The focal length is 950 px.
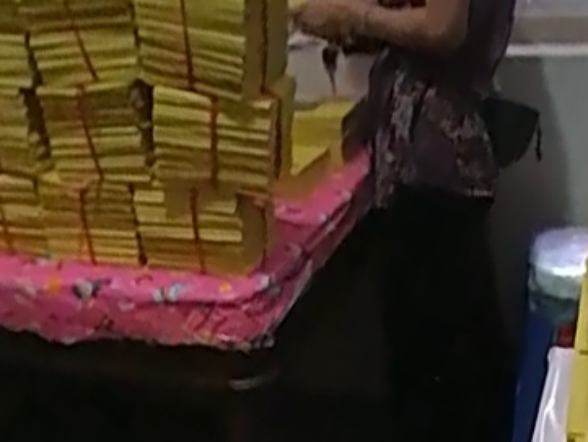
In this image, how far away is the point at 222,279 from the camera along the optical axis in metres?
1.358

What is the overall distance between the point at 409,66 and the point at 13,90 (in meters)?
0.643

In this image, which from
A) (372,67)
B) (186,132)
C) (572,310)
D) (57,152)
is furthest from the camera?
(572,310)

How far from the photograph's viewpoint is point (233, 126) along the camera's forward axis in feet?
4.119

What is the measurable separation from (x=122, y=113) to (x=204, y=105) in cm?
13.6

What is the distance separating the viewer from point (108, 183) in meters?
1.378

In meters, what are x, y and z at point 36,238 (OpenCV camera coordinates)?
(-0.394, 0.027, 1.490)

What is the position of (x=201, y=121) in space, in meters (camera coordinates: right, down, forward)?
(-0.122, -0.131, 1.259)

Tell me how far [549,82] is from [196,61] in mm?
1295

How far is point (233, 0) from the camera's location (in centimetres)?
116.8

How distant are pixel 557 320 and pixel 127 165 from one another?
103.9 cm

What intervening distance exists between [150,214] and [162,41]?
0.269 meters

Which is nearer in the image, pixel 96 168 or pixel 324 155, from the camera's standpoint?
pixel 96 168

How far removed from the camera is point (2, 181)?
147.8cm

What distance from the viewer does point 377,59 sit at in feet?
5.550

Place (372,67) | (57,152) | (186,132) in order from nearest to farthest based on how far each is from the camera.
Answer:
(186,132)
(57,152)
(372,67)

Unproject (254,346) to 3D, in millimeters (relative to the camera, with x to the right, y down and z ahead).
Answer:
(-54, 173, 1334)

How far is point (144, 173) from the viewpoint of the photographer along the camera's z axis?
1344 mm

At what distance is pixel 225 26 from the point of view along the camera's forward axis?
3.833 ft

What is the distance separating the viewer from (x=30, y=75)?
137.0 cm

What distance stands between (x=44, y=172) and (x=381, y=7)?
62.2cm

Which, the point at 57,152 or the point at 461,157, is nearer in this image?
the point at 57,152

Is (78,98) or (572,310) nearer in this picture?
(78,98)
